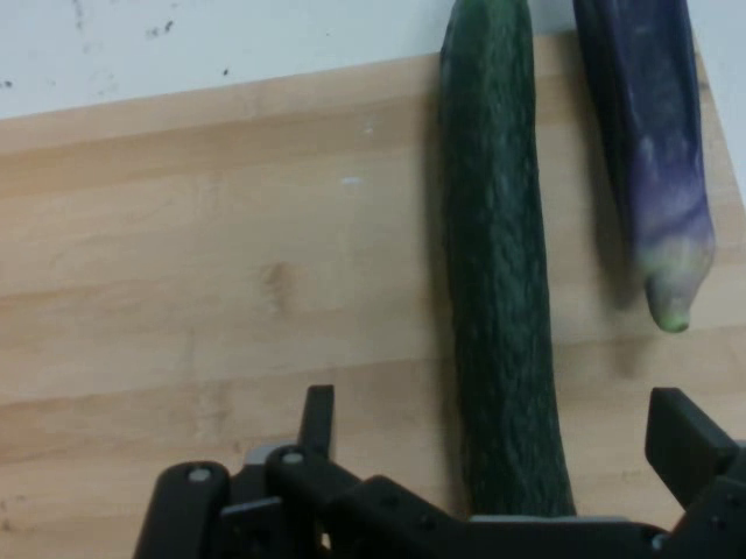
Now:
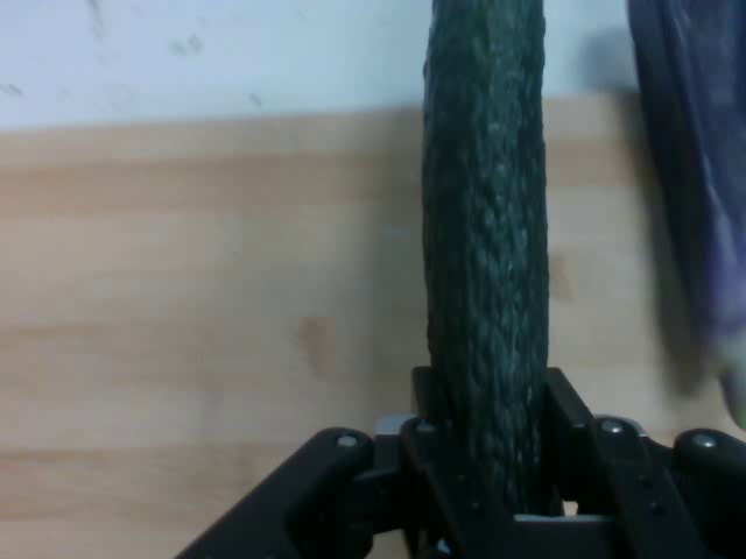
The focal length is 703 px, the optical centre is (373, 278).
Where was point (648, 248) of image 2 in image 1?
[586, 178]
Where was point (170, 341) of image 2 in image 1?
[155, 295]
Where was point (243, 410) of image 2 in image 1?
[221, 351]
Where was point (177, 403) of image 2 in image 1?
[163, 348]
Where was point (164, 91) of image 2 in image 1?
[141, 73]
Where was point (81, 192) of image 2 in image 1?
[71, 169]
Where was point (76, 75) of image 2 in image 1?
[63, 65]
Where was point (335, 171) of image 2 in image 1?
[296, 132]
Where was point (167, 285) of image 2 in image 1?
[150, 246]
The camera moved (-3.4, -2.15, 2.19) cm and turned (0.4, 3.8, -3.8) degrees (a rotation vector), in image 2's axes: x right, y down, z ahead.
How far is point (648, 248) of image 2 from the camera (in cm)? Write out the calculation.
Same point in image 1: (586, 178)
Lens distortion: small
Without the rotation = (586, 178) rotated by (-0.4, -3.8, 3.8) degrees = (542, 197)
Parallax in x = 542 - 648 = -106 px
Pixels from centre = 542 - 373 = 169 px
Depth = (focal length * move right - pixels from centre * move ahead) / parallax = (703 * (-3.4) - 169 * 2.19) / (-106) = (-2390.2 - 370.11) / (-106) = -2760.31 / (-106) = 26.0 cm
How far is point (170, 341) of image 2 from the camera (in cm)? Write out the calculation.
Same point in image 1: (155, 295)
Lens distortion: small
Without the rotation = (155, 295) rotated by (-0.4, -3.8, 3.8) degrees = (102, 284)
Parallax in x = 102 - 170 = -68 px
Pixels from centre = 102 - 373 = -271 px
Depth = (focal length * move right - pixels from centre * move ahead) / parallax = (703 * (-3.4) - (-271) * 2.19) / (-68) = (-2390.2 - (-593.49)) / (-68) = -1796.71 / (-68) = 26.4 cm
